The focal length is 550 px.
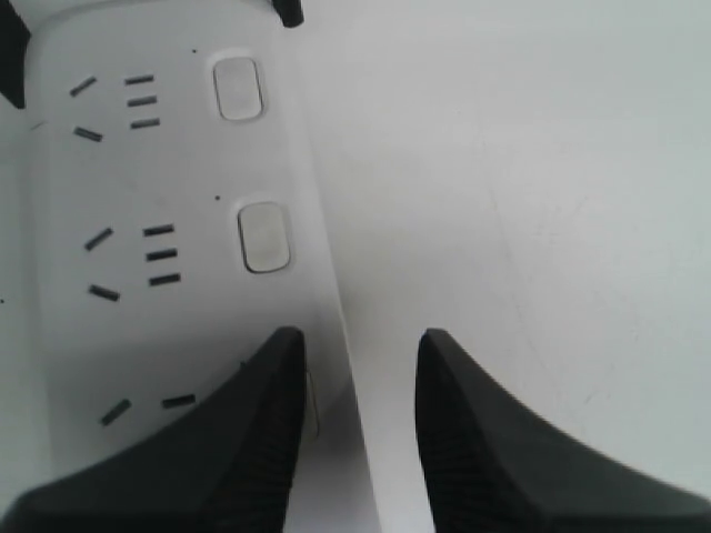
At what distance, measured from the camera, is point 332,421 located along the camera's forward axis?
0.426 ft

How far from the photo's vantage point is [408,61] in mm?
176

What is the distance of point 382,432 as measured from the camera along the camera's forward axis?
15.3cm

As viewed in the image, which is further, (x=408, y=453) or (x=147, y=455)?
(x=408, y=453)

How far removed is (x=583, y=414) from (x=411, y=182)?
0.272ft

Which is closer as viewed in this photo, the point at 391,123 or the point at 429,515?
the point at 429,515

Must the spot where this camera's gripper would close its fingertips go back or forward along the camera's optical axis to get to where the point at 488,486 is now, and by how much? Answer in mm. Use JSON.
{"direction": "back", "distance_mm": 55}

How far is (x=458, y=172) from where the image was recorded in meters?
0.17

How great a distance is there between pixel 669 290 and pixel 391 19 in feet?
0.39

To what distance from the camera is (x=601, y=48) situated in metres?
0.18

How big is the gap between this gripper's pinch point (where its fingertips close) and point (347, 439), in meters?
0.02

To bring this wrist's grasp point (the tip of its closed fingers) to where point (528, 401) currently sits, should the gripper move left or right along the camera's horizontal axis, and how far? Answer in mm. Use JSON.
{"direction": "right", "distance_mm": 48}

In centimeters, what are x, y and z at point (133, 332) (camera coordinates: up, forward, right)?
(-2.1, 13.0, -5.2)

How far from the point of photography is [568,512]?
5.3cm

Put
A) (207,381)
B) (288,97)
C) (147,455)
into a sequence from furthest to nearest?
(288,97), (207,381), (147,455)

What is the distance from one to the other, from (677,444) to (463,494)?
109 mm

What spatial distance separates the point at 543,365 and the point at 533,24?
0.357 ft

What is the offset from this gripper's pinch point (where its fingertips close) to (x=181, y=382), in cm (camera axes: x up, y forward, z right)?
(0.1, 0.8, -4.2)

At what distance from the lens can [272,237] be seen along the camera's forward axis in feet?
0.45

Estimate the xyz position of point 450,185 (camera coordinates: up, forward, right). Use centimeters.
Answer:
(1.7, 16.8, 2.9)

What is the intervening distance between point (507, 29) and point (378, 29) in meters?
0.04

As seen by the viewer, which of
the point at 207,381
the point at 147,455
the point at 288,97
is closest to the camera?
the point at 147,455

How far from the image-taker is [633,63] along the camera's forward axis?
0.18 metres

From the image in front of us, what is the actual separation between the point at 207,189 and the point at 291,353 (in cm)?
5.6

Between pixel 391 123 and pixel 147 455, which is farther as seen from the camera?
pixel 391 123

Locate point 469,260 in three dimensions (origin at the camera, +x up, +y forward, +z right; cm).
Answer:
(-0.5, 16.4, 3.4)

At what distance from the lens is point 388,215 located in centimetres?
16.6
